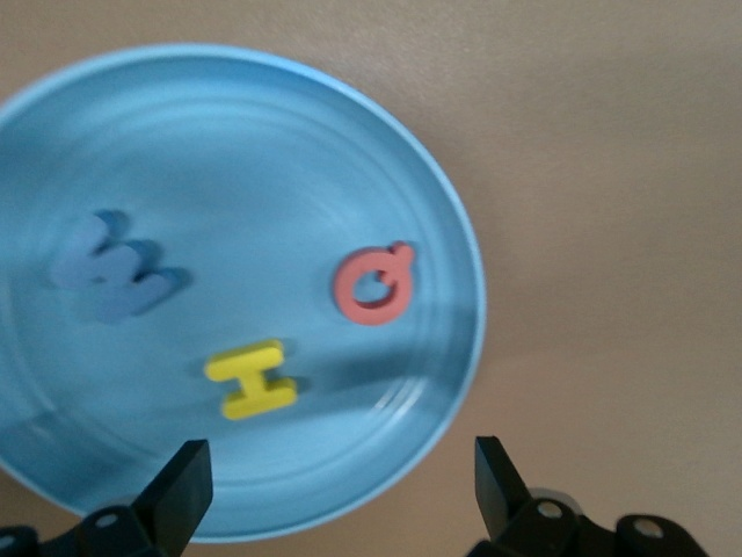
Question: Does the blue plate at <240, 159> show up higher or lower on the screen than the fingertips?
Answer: The blue plate at <240, 159> is higher in the 2D image.

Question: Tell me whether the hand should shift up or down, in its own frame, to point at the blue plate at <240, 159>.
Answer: Move the gripper up.

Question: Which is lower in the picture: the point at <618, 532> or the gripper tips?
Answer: In the picture, the point at <618, 532> appears lower than the gripper tips.

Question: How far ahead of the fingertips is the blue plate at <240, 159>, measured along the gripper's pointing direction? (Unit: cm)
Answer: Approx. 1.4 cm.

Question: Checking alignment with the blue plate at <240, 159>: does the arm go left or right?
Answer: Left, as far as I can tell.

